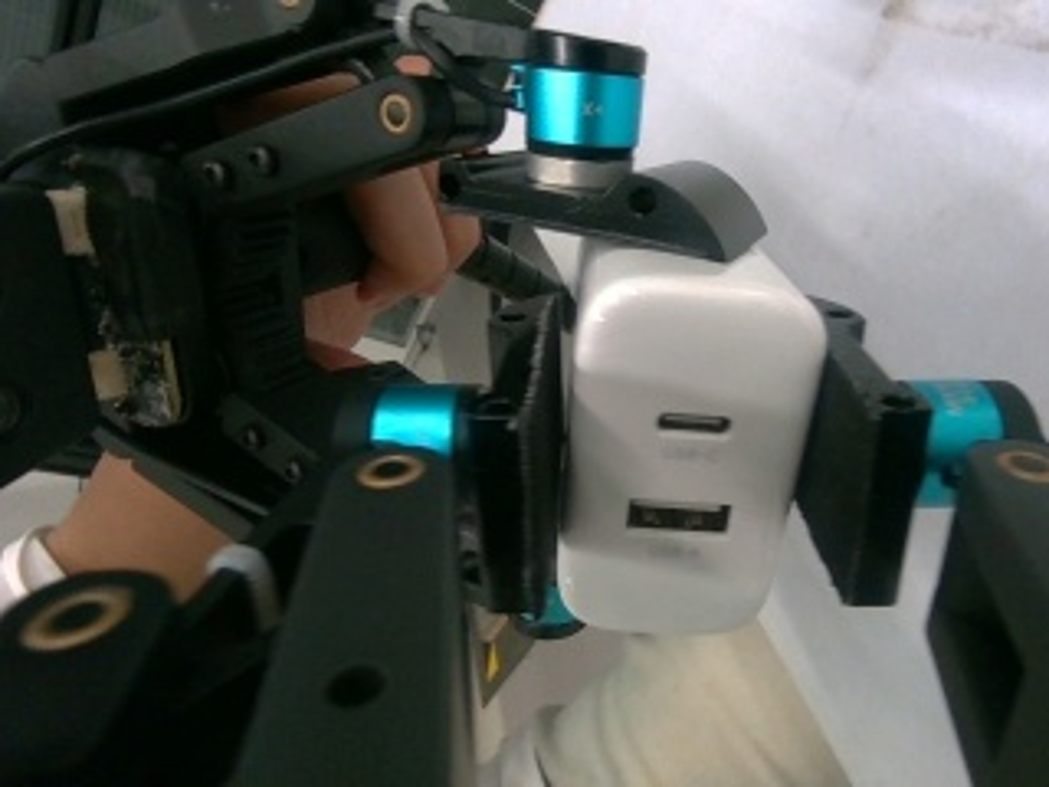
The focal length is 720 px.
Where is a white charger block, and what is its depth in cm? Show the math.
Position in the image: (696, 332)
Edges: (570, 432), (802, 448)
Size in the image = sqrt((802 - 570)^2 + (448 - 432)^2) = 233 px
Real size ≈ 2.7 cm
Distance from the camera = focal length * real size / size in the image = 720 * 2.7 / 233 = 8.3 cm
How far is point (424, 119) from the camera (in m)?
0.10
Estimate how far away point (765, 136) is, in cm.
22.6
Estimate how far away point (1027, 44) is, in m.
0.15
